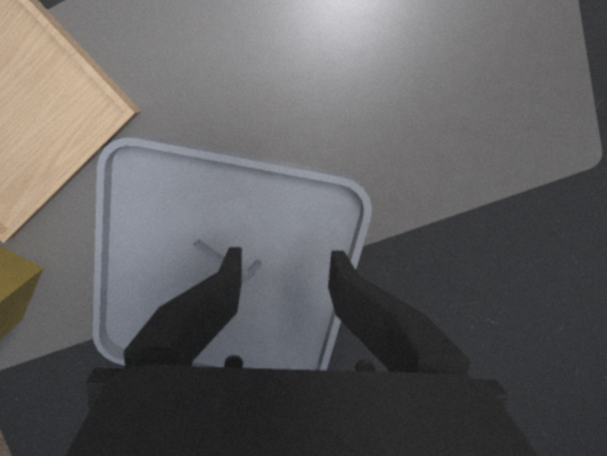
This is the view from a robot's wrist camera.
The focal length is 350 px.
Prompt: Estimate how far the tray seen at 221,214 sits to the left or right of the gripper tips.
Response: Left by 4.2 cm

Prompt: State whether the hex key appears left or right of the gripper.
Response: Left

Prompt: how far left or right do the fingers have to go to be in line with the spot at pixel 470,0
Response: Right by 11.0 cm

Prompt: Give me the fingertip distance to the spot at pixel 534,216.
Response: About 19.6 cm

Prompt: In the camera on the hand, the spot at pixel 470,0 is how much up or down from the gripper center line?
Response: Up by 12.8 cm

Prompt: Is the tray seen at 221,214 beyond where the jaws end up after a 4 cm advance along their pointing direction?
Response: Yes

